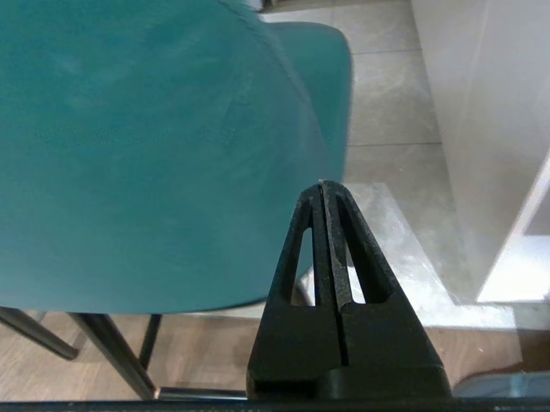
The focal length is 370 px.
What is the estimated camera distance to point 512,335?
75.2cm

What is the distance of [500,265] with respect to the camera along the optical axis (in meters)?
0.61

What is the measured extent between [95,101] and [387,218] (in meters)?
0.93

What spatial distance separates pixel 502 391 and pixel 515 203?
1.093 ft

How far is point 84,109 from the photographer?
183 mm

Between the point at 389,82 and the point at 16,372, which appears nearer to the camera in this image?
the point at 16,372

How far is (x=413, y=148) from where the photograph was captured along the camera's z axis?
118.0 centimetres

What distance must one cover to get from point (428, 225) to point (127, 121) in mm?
928

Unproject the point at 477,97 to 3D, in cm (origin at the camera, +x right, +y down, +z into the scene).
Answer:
(39.3, -21.0, 69.8)

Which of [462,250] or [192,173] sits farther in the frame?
[462,250]

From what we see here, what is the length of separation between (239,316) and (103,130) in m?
0.78

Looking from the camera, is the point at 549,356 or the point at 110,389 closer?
the point at 549,356

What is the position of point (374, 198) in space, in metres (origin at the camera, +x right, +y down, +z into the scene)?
(0.294, -0.020, 1.073)

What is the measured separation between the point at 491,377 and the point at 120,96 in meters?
0.76

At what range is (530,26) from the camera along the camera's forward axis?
462mm

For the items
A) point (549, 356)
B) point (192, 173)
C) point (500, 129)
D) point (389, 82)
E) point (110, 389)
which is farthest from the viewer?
point (389, 82)

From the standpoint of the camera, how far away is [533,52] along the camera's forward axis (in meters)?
0.46

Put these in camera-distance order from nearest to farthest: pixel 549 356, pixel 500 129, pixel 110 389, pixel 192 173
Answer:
pixel 192 173, pixel 500 129, pixel 549 356, pixel 110 389

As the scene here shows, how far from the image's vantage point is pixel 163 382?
846 mm

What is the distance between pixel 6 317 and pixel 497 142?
969 millimetres

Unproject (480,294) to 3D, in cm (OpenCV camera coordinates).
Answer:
(40.0, 17.3, 69.5)

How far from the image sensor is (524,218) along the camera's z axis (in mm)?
512

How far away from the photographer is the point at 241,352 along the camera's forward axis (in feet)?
2.79
